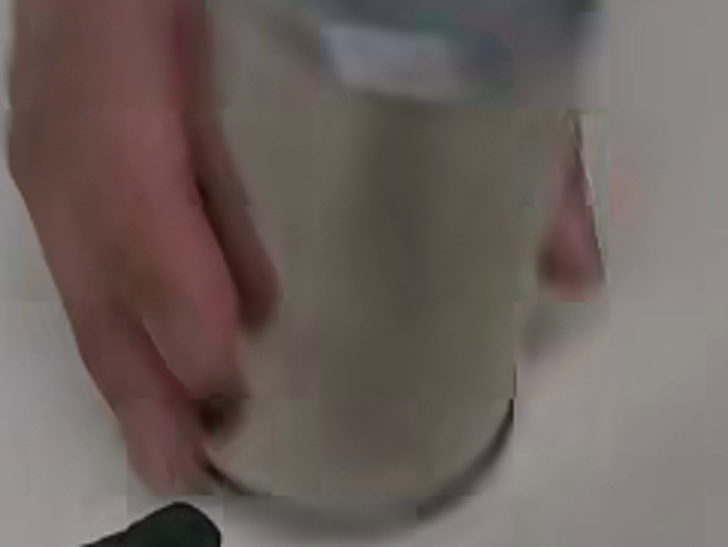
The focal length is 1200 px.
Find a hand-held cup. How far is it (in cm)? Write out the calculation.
Location: (379, 237)
Opposite edges: (243, 184), (560, 184)
Span in pixels = 560 - 243 = 317 px
Physical span ~ 4.1 cm
Distance from the camera = focal length * physical span / span in pixels = 1200 * 4.1 / 317 = 15.5 cm
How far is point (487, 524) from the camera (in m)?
0.199
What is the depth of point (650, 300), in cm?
22.7
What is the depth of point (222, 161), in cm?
15.5
